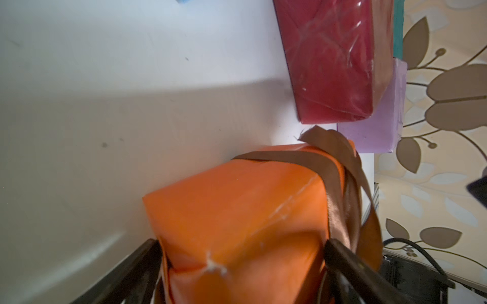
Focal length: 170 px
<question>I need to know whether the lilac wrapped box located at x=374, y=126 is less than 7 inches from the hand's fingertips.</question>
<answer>No</answer>
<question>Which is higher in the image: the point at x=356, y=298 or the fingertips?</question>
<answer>The fingertips</answer>
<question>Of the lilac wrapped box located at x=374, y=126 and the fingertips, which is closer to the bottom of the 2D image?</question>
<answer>The fingertips</answer>
